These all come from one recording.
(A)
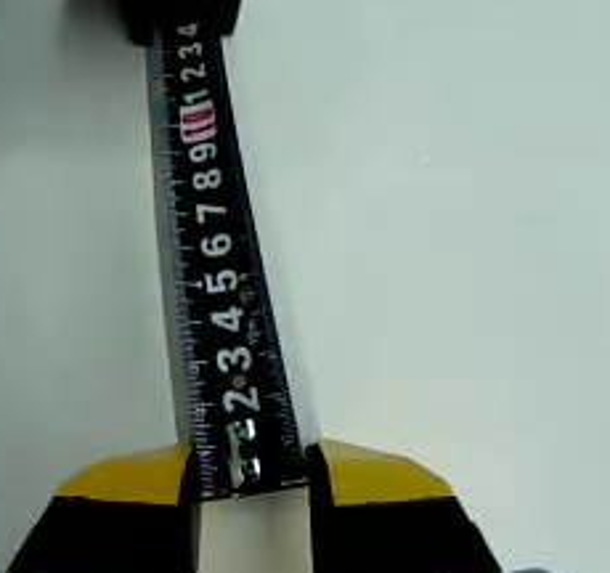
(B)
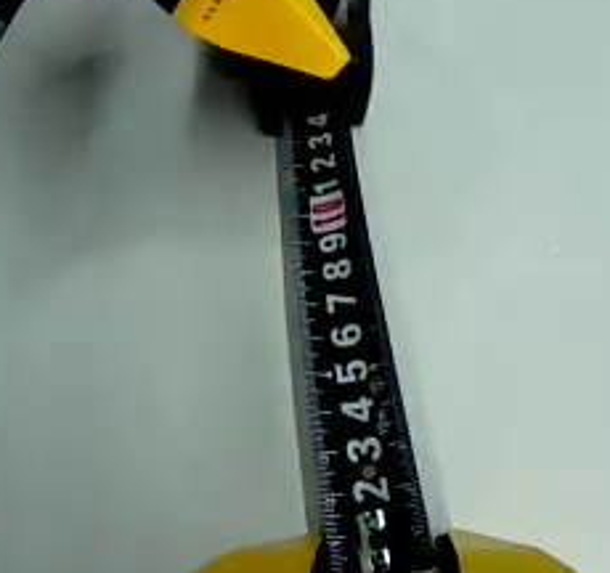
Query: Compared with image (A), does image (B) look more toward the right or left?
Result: Left
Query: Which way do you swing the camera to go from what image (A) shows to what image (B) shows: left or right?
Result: Left
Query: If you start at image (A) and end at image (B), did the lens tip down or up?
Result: Up
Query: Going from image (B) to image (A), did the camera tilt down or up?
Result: Down
